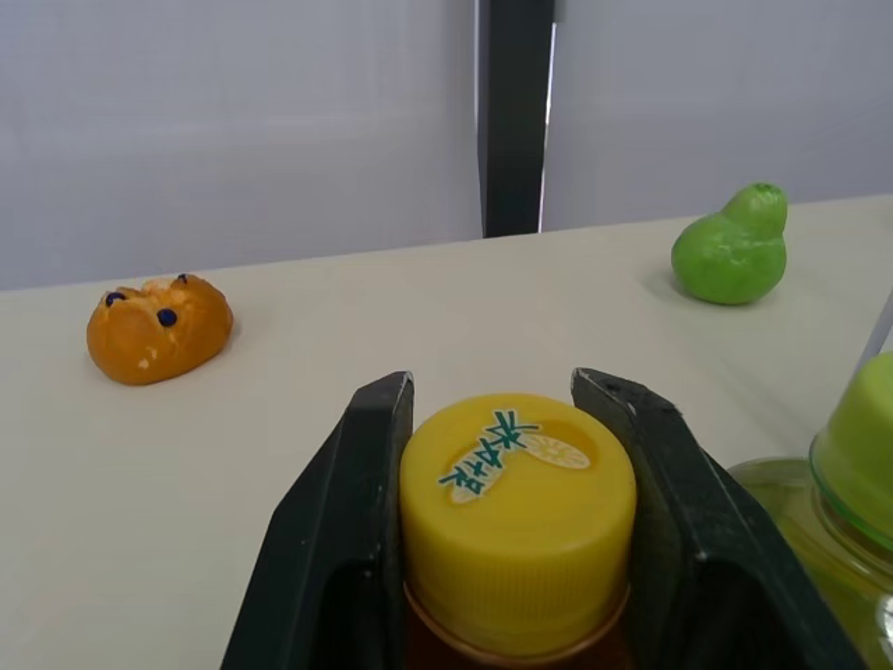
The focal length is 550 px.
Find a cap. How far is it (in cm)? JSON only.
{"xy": [519, 485], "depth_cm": 6.9}
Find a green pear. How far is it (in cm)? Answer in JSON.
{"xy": [730, 257], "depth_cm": 38.5}
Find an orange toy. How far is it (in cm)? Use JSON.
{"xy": [154, 334], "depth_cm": 33.2}
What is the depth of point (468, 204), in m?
0.666
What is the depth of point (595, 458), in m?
0.074
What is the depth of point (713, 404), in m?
0.309
